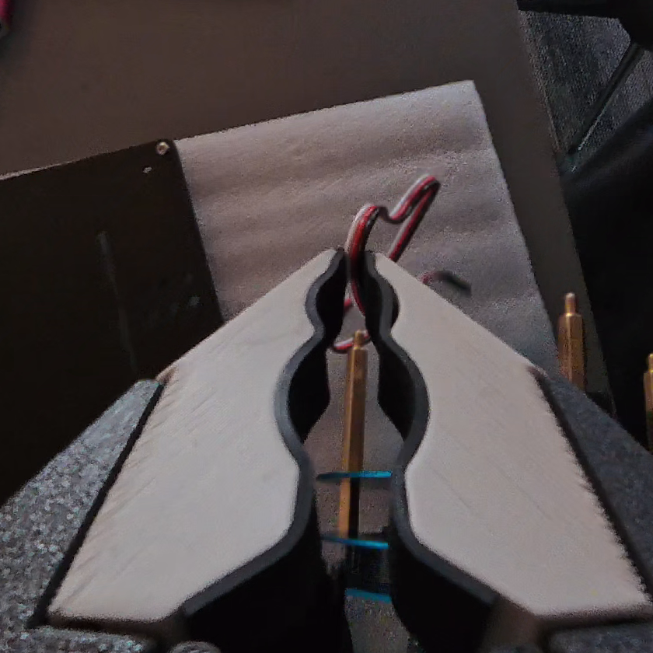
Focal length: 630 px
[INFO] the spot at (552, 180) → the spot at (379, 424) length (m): 0.13
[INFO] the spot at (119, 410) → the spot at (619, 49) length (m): 1.72
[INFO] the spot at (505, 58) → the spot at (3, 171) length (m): 0.23
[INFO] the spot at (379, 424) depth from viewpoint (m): 0.25
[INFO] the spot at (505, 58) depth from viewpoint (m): 0.29
